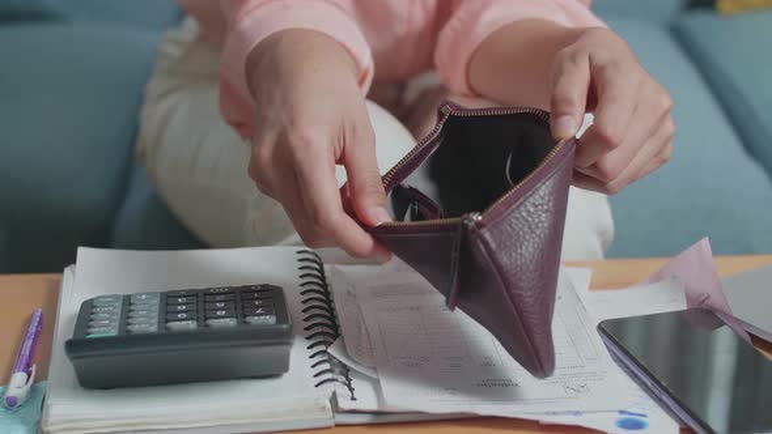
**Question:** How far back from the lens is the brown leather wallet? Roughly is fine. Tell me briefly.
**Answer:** Depth: 715 mm.

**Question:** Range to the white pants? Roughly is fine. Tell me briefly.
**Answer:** It's roughly 1083 mm from the lens.

